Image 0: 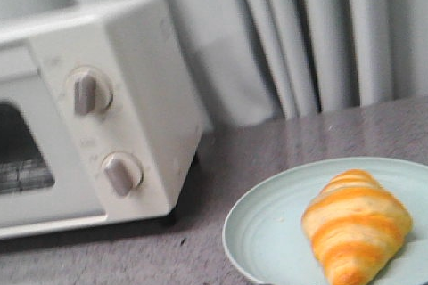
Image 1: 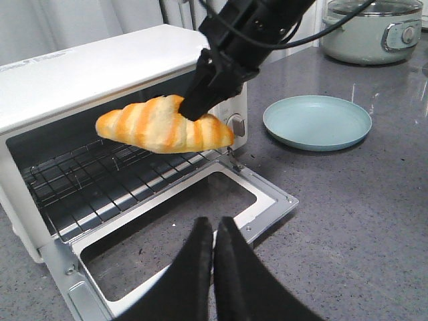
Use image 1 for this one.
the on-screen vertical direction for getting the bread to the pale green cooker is up
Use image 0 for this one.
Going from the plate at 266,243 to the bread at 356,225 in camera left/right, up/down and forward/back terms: 64 millimeters to the right, 19 millimeters up and 65 millimeters back.
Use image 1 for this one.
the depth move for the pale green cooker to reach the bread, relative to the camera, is closer
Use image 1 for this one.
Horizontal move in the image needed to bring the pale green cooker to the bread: left.
